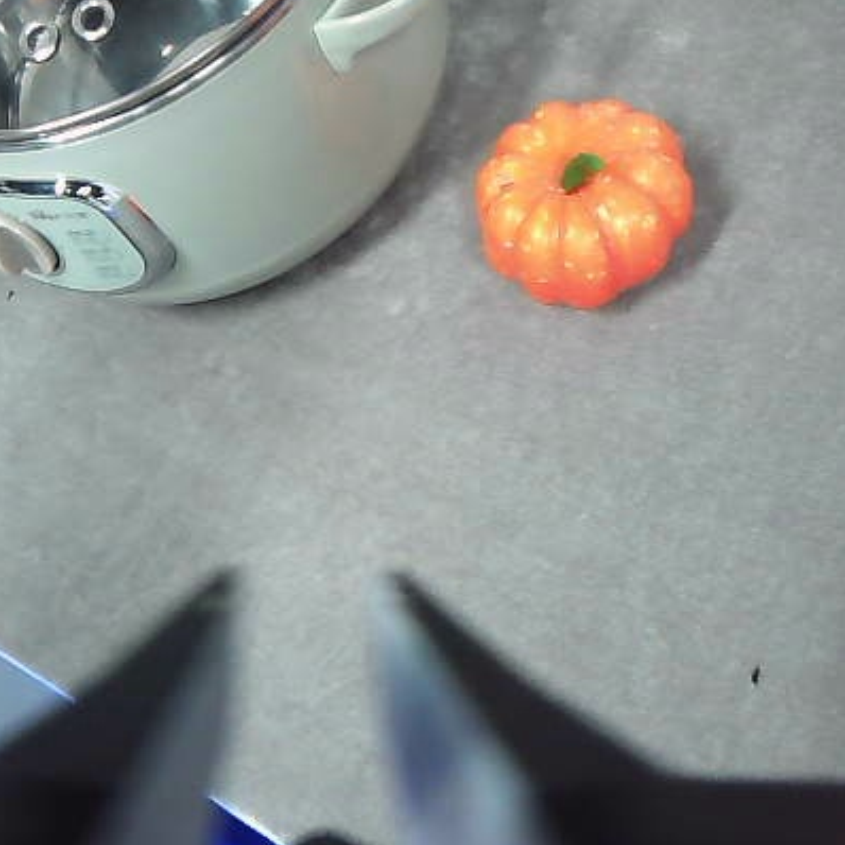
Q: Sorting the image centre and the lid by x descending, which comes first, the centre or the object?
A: the centre
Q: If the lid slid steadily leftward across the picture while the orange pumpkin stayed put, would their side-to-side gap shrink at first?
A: no
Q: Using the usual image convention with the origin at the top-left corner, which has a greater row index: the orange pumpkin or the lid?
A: the orange pumpkin
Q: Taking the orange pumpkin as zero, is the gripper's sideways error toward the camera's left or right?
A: left
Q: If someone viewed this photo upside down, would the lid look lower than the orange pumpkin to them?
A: yes
